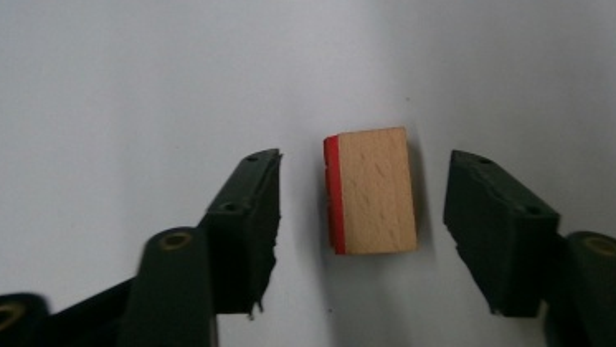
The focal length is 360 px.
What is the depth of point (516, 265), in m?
0.066
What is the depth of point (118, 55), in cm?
14.1
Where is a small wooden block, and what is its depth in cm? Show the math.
Location: (375, 190)
Edge pixels: (365, 131), (374, 253)
Span in pixels = √((374 - 365)² + (253 - 131)²) = 122 px
Real span ≈ 3.5 cm
Distance = focal length · real span / span in pixels = 360 · 3.5 / 122 = 10.3 cm
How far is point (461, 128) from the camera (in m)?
0.119
